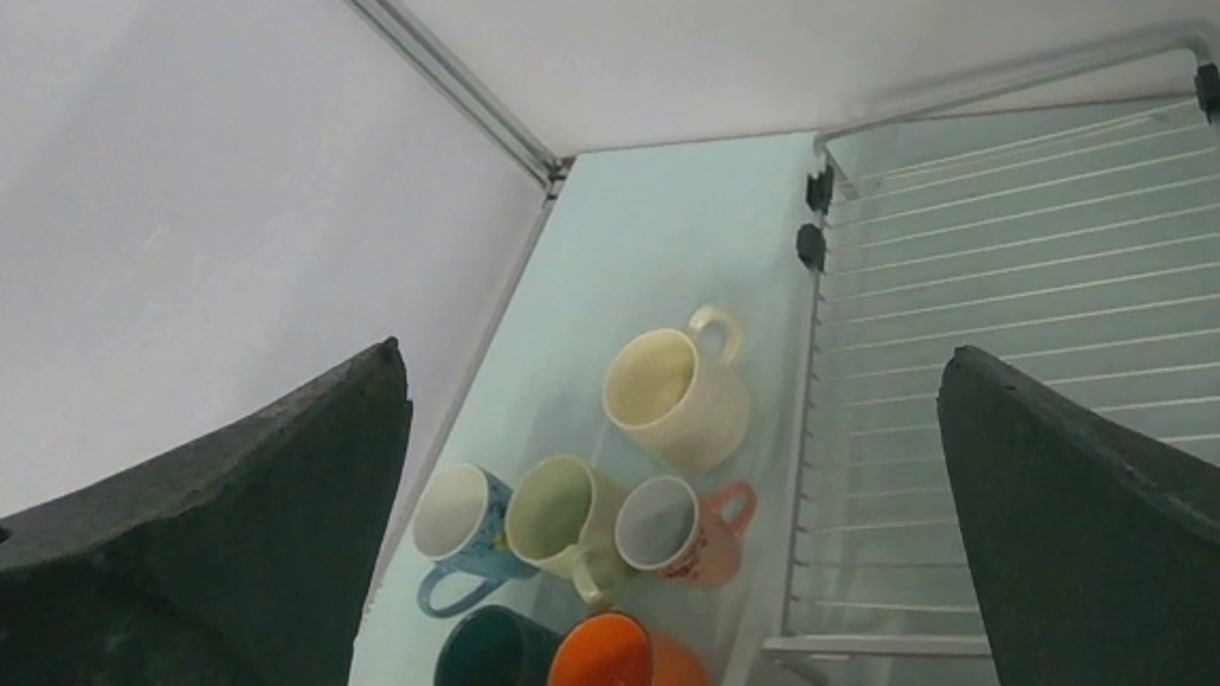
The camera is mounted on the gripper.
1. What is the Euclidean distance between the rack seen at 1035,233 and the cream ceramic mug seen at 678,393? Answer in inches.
Best guess: 12.5 inches.
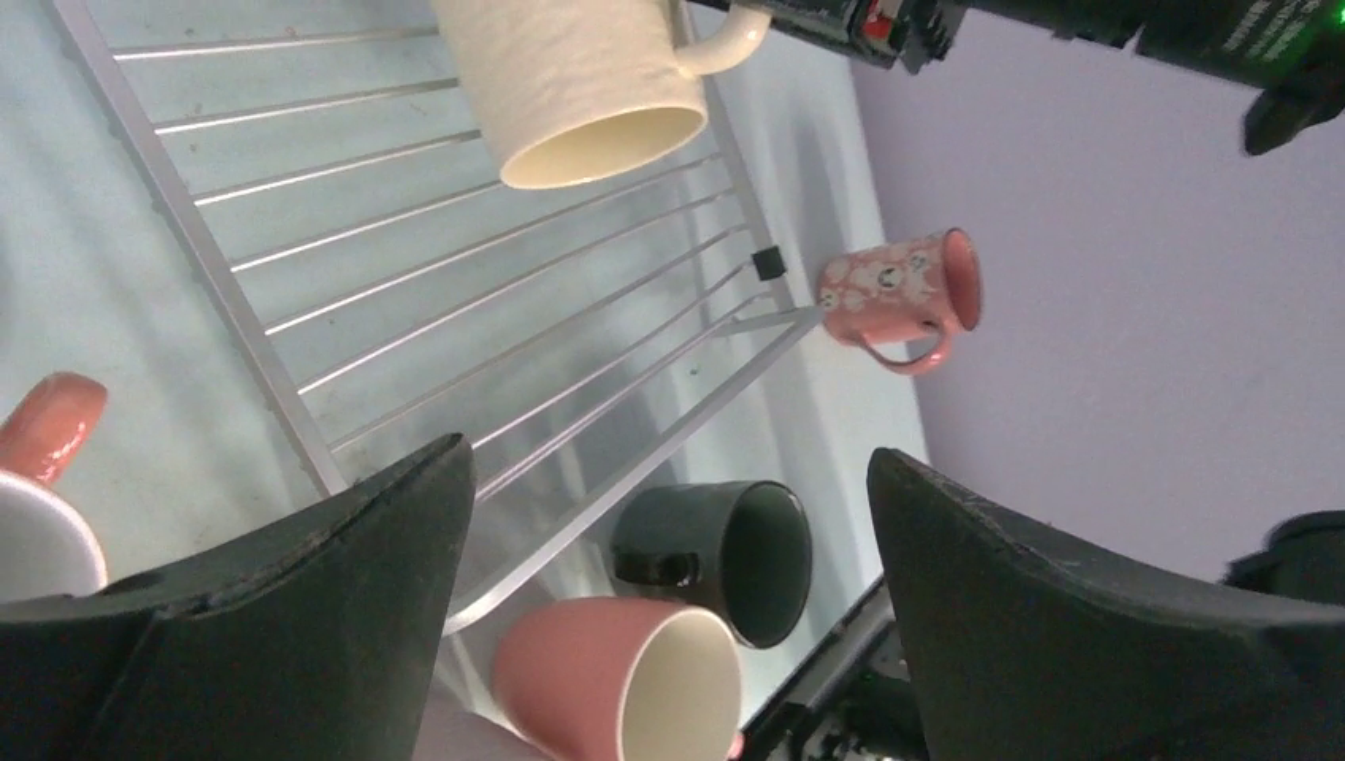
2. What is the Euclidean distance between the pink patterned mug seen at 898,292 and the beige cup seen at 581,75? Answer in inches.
Best guess: 15.2 inches.
